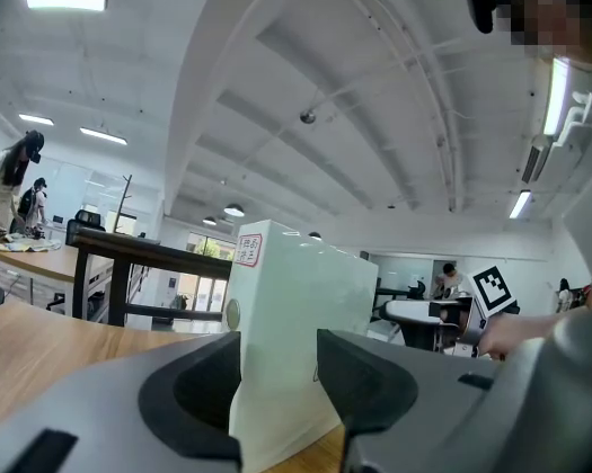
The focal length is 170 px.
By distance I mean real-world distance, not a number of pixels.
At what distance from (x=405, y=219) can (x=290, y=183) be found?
414.3 cm

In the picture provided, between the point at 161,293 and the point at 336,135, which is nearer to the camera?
the point at 336,135

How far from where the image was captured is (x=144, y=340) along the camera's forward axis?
0.321 metres

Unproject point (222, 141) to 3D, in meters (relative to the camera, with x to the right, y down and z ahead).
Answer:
(-1.805, -2.444, 3.794)

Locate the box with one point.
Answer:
(299, 317)

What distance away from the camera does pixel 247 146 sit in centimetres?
395.8

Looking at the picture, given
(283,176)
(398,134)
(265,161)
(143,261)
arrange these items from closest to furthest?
(143,261) < (398,134) < (265,161) < (283,176)

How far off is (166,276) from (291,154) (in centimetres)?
699.7

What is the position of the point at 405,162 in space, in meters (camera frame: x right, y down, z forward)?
(2.457, -1.664, 3.380)

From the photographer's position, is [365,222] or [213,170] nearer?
[213,170]

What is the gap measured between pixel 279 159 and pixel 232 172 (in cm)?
155.4

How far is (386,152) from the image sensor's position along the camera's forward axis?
10.757 feet

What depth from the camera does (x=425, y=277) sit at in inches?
217.80

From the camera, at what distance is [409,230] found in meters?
5.364

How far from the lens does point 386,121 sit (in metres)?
2.536

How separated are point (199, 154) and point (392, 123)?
4.647 metres

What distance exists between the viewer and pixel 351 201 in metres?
5.872

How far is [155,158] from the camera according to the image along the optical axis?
3708 millimetres
